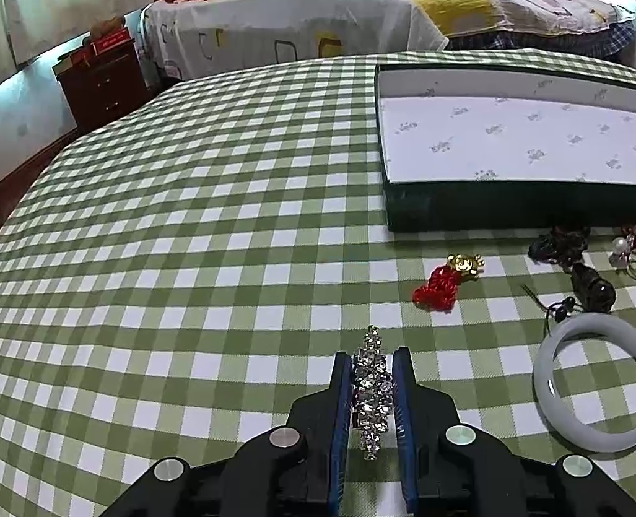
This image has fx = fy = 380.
[INFO] the bed seen at <368, 3> to pixel <419, 316> dist: 64.2 cm
[INFO] pixel <122, 244> to the dark green tray seen at <555, 207> dist: 28.9 cm
[INFO] pixel <160, 368> to pixel <444, 304> dist: 14.6 cm
[INFO] pixel <148, 224> to pixel <313, 119> dist: 17.6 cm
